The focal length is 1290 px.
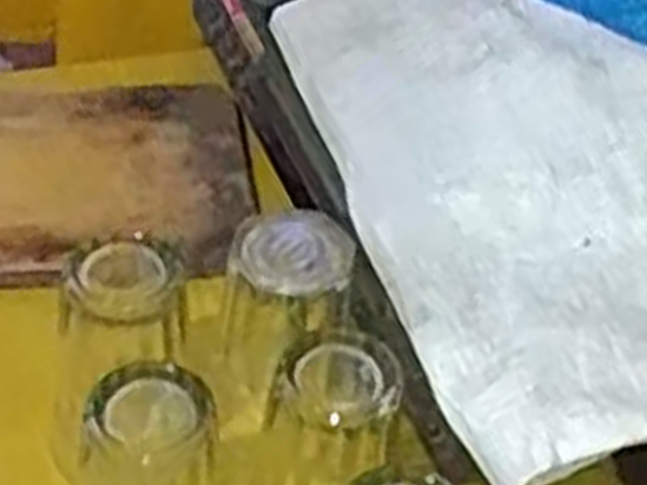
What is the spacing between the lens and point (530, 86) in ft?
2.311

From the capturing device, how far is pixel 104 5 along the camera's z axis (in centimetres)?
119.3

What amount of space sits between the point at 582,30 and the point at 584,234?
0.135 meters

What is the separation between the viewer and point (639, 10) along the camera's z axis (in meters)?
0.744

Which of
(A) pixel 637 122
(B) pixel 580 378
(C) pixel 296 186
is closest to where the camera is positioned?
(B) pixel 580 378

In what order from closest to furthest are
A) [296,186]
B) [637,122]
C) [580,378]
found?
1. [580,378]
2. [637,122]
3. [296,186]

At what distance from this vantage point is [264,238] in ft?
2.103

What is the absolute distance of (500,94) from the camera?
2.315 feet

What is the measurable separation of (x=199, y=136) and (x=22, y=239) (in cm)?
14.0

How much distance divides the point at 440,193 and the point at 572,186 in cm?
6.9

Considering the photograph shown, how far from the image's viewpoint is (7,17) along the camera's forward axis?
3.969 ft

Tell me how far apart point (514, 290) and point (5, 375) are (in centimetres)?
28.0

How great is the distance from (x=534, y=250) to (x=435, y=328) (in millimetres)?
70

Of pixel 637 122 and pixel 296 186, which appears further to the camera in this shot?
pixel 296 186

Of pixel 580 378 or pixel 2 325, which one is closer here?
pixel 580 378

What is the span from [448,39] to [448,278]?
0.521 ft

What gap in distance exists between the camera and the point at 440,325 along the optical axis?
0.633 meters

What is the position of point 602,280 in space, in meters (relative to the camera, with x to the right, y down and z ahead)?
(0.140, 0.019, 0.649)

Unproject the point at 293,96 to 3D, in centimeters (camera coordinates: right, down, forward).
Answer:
(-1.8, -8.8, 77.1)

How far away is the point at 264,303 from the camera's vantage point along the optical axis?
0.678 meters

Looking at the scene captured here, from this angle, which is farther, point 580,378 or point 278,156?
point 278,156

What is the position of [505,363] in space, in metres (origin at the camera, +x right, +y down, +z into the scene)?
(0.086, 0.057, 0.615)

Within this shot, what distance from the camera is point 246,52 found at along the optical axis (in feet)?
2.781
